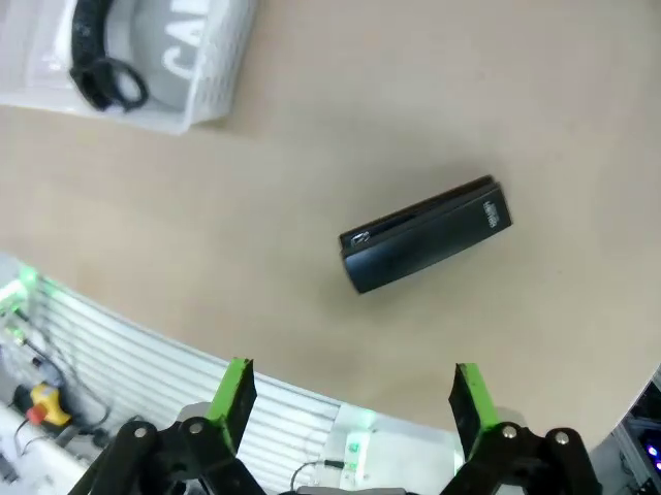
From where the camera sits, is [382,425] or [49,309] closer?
[382,425]

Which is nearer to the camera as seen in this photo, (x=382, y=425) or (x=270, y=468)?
(x=382, y=425)

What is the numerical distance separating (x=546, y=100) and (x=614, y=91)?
2.43 inches

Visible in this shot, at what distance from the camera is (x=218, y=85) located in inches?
8.69

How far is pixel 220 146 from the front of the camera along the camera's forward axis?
0.27 metres

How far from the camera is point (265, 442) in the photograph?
54.6 centimetres

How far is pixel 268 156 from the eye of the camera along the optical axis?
0.27 m

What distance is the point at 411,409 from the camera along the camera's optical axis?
1.044 feet

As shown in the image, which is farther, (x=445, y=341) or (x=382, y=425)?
(x=382, y=425)

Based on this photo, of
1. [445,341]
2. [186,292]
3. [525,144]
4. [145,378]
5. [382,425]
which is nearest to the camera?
[525,144]

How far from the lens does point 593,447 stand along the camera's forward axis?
0.30 m

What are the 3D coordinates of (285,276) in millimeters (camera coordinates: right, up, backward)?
(-36, -17, -295)

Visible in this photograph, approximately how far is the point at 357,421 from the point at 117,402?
46.5cm

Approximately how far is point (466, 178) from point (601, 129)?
0.382ft

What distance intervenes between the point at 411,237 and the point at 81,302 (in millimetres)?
572

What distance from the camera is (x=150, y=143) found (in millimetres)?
277

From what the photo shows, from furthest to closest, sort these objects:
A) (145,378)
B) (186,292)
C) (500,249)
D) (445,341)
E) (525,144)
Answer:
1. (145,378)
2. (186,292)
3. (445,341)
4. (500,249)
5. (525,144)

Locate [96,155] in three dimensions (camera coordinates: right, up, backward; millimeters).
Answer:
(-217, 93, -290)

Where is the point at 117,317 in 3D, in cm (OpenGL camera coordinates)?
(-34.0, -9.8, -52.2)

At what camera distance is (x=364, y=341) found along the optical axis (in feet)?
0.99

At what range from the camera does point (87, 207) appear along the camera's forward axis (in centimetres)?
31.0

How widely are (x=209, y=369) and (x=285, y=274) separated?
305 millimetres

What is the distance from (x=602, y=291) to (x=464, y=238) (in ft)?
0.50
